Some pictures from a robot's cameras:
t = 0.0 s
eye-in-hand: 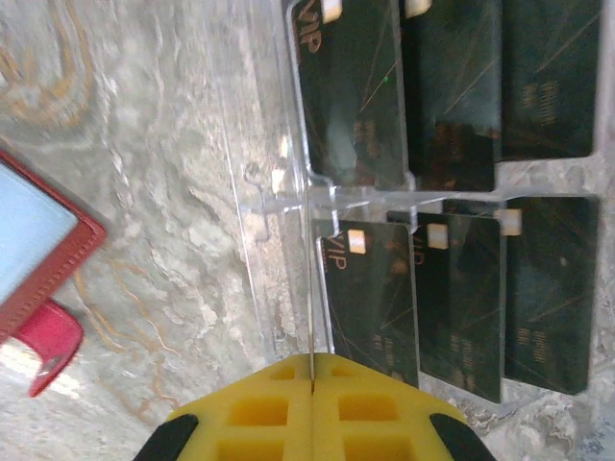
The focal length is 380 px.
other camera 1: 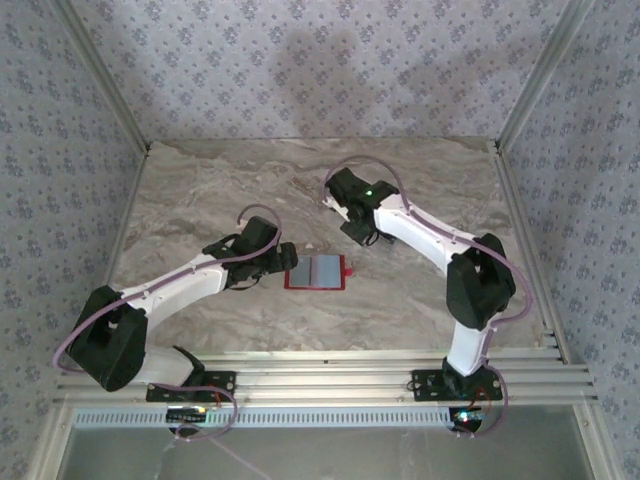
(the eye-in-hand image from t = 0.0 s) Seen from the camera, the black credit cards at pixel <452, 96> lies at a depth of 142 mm.
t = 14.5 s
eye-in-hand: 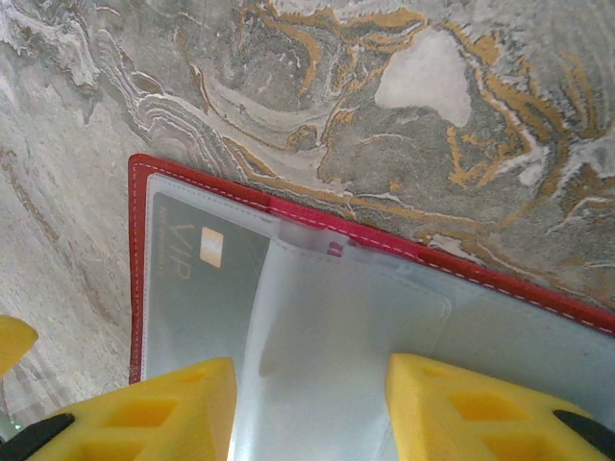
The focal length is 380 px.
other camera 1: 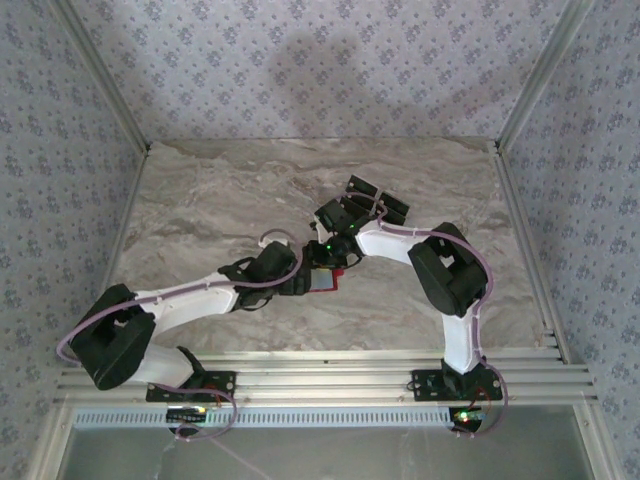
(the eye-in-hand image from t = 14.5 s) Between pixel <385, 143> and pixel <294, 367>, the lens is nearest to pixel <385, 143>.
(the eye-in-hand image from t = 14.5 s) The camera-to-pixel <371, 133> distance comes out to 89 mm.
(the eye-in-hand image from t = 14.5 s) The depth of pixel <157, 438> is 58 mm.
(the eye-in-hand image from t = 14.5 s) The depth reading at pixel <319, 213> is 100 mm.
